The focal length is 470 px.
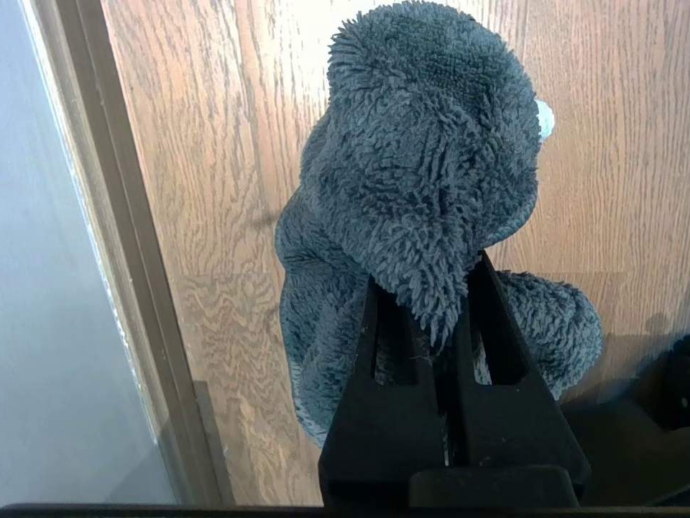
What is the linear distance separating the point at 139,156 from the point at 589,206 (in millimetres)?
469

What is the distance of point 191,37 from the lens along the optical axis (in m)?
0.45

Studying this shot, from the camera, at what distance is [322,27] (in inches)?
17.04

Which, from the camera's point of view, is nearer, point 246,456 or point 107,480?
point 107,480

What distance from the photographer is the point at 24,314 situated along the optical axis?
15.67 inches

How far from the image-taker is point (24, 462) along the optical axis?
405 mm

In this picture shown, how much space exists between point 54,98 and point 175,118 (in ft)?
0.34

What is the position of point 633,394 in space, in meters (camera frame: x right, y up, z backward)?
(0.367, -0.172, -0.562)

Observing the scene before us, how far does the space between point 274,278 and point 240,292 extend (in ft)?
0.15

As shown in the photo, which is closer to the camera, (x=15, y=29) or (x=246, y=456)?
(x=15, y=29)

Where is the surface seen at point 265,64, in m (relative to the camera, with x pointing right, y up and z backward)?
(-0.073, 0.182, -0.452)

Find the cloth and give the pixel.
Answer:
(423, 166)

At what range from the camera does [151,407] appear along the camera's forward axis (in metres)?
0.56

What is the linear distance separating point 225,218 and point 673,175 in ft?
1.54

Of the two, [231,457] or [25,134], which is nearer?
[25,134]

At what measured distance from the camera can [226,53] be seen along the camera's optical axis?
0.45m

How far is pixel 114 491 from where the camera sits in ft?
1.69

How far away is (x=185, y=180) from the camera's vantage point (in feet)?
1.68
